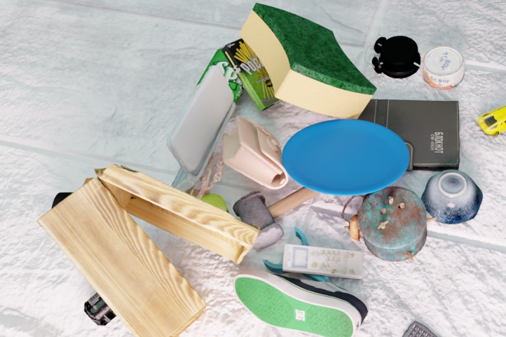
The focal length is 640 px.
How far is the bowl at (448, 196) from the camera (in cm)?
114.3
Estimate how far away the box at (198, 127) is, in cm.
118.2
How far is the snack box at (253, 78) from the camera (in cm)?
130.7
